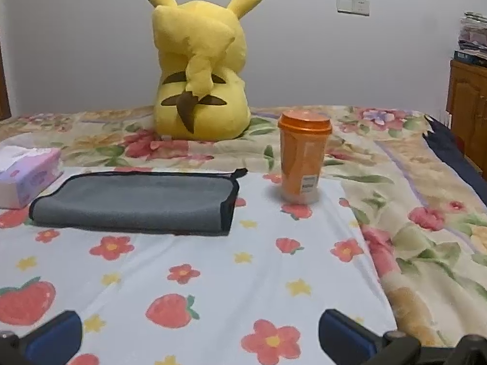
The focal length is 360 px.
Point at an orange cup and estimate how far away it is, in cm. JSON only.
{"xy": [307, 130], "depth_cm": 47.8}
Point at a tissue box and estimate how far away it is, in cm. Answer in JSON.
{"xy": [18, 185], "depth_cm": 53.1}
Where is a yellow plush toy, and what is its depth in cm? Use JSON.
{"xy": [199, 38], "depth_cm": 71.8}
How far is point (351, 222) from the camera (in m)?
0.501
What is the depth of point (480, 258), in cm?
42.8
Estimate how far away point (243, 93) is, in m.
0.882
